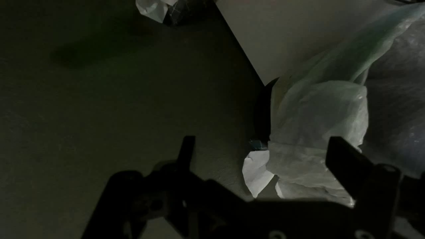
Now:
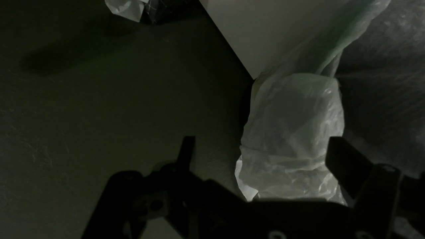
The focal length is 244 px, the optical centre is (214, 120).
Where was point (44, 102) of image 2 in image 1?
[71, 94]
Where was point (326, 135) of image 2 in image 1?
[356, 132]
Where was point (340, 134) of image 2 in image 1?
[364, 133]
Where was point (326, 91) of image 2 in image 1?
[358, 97]
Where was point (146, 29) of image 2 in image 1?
[167, 30]
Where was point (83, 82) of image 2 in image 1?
[108, 77]
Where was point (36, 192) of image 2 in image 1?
[60, 179]
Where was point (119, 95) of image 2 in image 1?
[140, 91]
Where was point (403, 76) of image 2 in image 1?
[407, 86]
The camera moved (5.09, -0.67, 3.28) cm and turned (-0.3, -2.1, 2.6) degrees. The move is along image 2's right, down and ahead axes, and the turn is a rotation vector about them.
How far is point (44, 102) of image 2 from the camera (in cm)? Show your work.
Same point in image 1: (71, 94)
Lens distortion: small
Corrected for the turn = (71, 94) rotated by (0.3, 2.1, -2.6) degrees = (82, 99)
Parallax in x = 82 - 44 = 38 px
Pixels from centre = 82 - 214 = -132 px
Depth = (focal length * move right - pixels from centre * move ahead) / parallax = (244 * 5.09 - (-132) * 3.28) / 38 = (1241.96 - (-432.96)) / 38 = 1674.92 / 38 = 44.1 cm
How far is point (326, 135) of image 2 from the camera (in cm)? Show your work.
Same point in image 1: (356, 132)
Lens distortion: small
Corrected for the turn = (356, 132) rotated by (0.3, 2.1, -2.6) degrees = (369, 124)
Parallax in x = 369 - 326 = 43 px
Pixels from centre = 369 - 214 = 155 px
Depth = (focal length * move right - pixels from centre * move ahead) / parallax = (244 * 5.09 - 155 * 3.28) / 43 = (1241.96 - 508.4) / 43 = 733.56 / 43 = 17.1 cm
